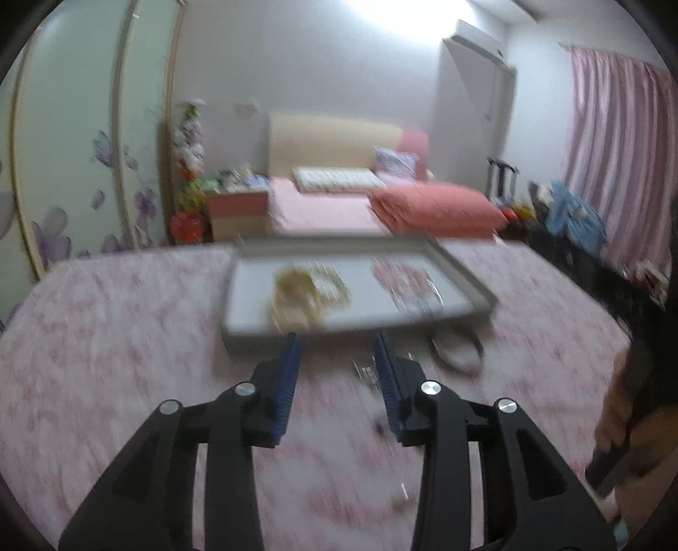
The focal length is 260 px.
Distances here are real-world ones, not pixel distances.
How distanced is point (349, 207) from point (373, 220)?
228 millimetres

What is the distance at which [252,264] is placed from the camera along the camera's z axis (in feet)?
1.22

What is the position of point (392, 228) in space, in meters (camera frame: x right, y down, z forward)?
(0.292, -0.261, 1.373)

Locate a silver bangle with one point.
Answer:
[418,297]

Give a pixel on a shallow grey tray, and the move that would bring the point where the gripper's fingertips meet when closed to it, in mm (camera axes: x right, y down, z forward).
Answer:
(462, 271), offset (190, -42, 236)

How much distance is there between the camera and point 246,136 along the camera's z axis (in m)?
1.82

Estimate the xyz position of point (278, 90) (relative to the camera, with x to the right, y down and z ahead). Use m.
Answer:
(-0.490, -1.509, 1.679)

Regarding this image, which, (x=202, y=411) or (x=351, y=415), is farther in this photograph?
(x=351, y=415)

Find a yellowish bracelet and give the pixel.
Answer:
(297, 293)

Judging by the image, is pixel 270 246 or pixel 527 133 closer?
pixel 270 246

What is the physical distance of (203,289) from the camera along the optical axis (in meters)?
0.31

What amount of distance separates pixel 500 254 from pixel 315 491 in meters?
0.58

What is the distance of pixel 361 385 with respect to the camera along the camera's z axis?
0.22m

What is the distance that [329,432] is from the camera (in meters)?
0.18

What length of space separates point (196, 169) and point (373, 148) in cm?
150.4

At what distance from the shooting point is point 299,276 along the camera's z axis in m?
0.30

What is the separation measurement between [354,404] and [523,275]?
1.491 ft

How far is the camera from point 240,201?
1773 millimetres

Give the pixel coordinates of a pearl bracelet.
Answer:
(335, 280)

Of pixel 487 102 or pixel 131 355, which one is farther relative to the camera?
pixel 487 102

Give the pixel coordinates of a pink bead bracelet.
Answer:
(398, 276)

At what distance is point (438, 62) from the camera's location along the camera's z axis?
1798 millimetres
